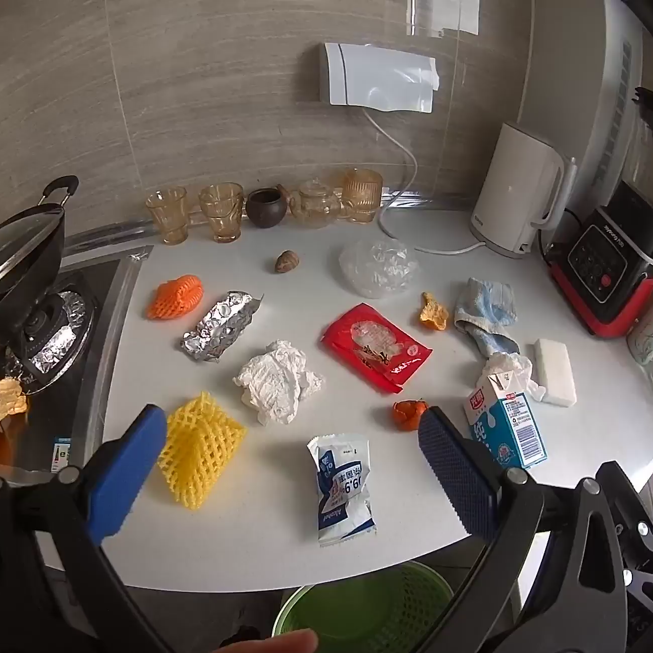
(1) Were both items moved onto the same ray from the camera without changing their distances, which would be the occluder, the teapot seen at column 316, row 205 or the crumpled tissue seen at column 277, row 384?
Solution: The crumpled tissue.
(2) If a depth image from this camera shows near things brighter, would the red wrapper seen at column 374, row 348 appear darker than the white-blue wipe packet seen at column 342, row 487?
Solution: Yes.
